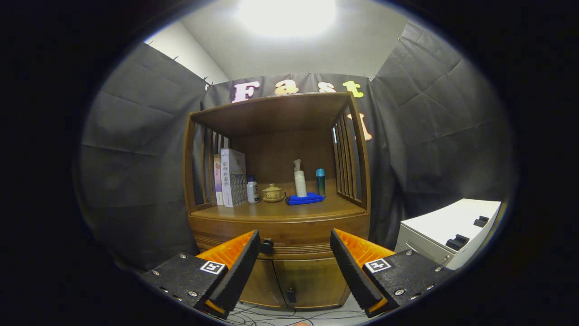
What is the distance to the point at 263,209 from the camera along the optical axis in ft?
1.534

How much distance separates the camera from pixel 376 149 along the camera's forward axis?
111.9 cm

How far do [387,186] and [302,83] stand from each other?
1.377 metres

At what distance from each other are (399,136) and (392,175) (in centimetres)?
36.7

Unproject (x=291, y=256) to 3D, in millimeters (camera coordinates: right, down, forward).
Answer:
(-8, 263, 328)

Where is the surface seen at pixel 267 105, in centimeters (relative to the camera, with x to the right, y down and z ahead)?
(-8.3, -22.4, 41.4)

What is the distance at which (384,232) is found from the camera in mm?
1018

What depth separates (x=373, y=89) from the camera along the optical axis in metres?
1.153

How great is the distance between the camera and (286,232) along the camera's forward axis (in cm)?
33.7

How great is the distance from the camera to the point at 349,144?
0.443 metres

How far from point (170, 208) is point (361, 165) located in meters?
1.108

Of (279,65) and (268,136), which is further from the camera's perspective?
(279,65)

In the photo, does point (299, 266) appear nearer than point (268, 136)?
Yes

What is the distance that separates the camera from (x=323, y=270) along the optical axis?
32.0cm

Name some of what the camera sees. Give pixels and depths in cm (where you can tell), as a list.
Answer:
- black cloth wall [135,159]
- small white bottle [252,189]: 56.6 cm
- white pump bottle [299,178]: 61.3 cm
- wooden cabinet [275,218]: 37.1 cm
- folded blue cloth [305,199]: 52.5 cm
- lidded ceramic cup [272,193]: 57.4 cm

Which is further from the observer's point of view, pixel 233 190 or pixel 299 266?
pixel 233 190

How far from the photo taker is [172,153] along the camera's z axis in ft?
2.637

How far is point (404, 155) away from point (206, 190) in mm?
1213
